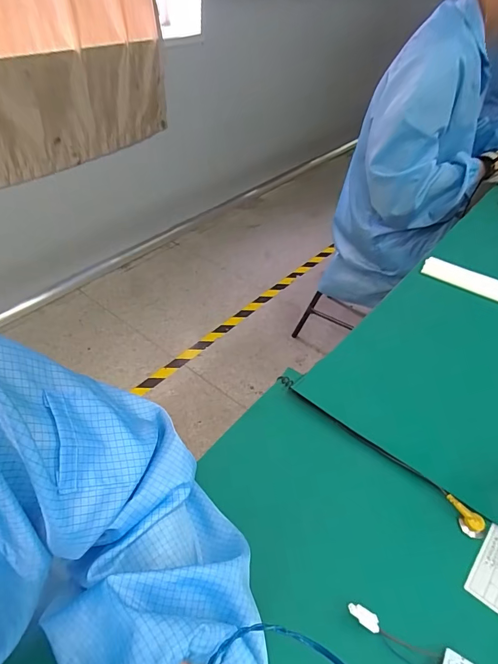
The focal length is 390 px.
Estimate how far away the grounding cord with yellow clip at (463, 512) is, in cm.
43.0
